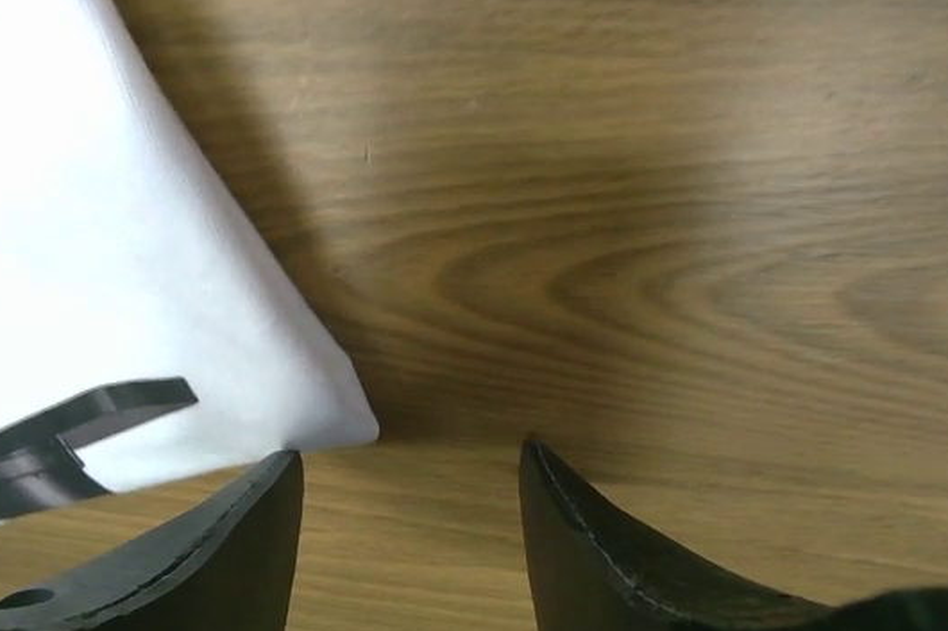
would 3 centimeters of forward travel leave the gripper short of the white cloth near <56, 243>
No.
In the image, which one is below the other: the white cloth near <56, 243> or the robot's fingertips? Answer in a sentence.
The robot's fingertips appear below the white cloth near <56, 243> in the image.
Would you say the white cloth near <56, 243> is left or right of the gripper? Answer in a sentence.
For alignment with the white cloth near <56, 243>, the direction of travel is left.
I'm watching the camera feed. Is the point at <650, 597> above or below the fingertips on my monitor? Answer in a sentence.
In the photo, the point at <650, 597> is below the fingertips.
